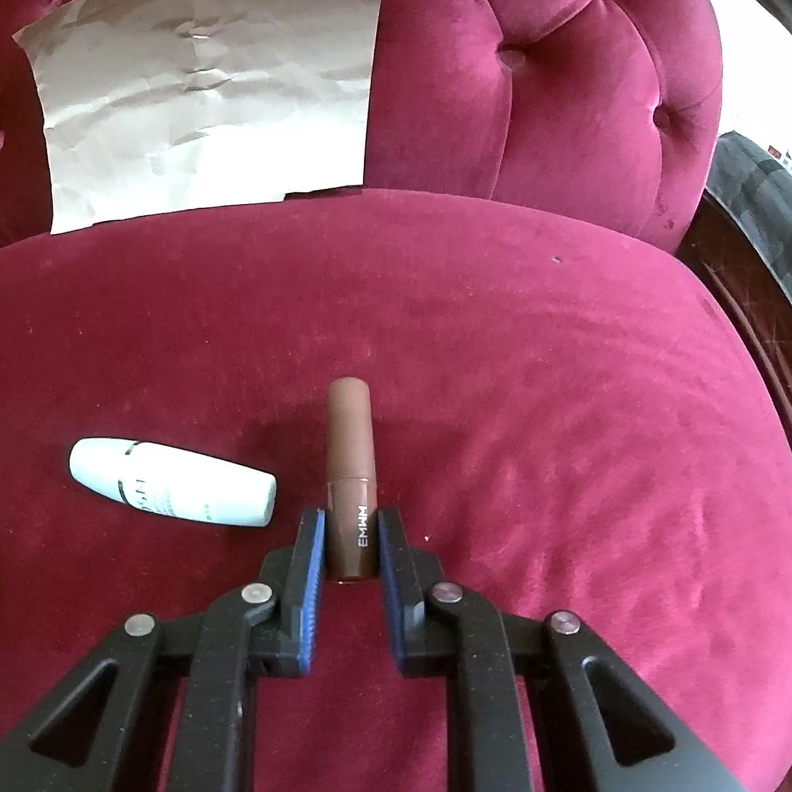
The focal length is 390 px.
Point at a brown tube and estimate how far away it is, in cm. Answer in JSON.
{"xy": [352, 548], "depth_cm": 11.2}
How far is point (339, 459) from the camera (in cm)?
12.9
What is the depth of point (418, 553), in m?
0.097
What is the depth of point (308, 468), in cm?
15.4
